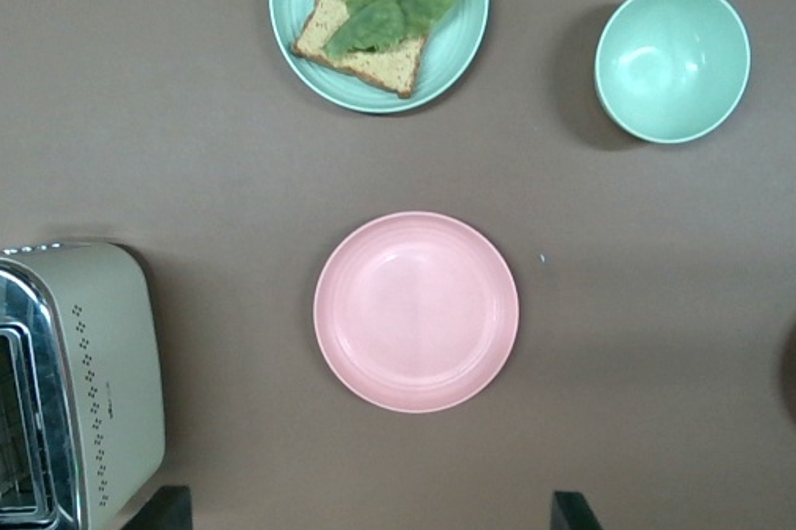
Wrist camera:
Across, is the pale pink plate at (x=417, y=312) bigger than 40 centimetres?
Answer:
No.
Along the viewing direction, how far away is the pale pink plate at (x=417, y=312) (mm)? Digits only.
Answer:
615
